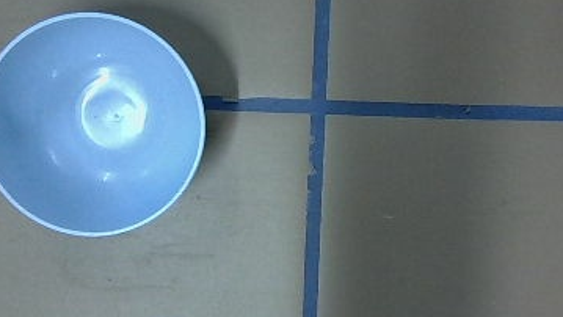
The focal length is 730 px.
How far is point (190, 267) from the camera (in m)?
0.51
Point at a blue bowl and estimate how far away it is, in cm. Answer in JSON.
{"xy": [91, 115], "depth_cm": 49.1}
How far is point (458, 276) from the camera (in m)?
0.51
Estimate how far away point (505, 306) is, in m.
0.51
